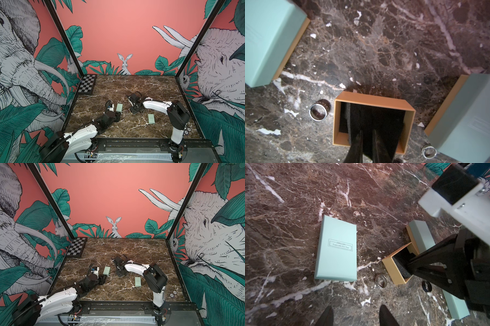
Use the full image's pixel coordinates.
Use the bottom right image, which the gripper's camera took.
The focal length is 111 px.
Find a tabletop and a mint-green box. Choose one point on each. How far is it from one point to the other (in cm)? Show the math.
Tabletop: pixel (269, 221), depth: about 14.4 cm
Mint-green box: pixel (336, 248), depth: about 14.5 cm
Difference across the image: about 9.5 cm
Depth difference = 14.5 - 14.4 = 0.1 cm
Straight-line distance = sqrt(difference across the image^2 + depth difference^2) = sqrt(9.5^2 + 0.1^2) = 9.5 cm
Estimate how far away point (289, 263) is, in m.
0.139
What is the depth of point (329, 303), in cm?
14.5
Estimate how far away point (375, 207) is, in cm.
26.0
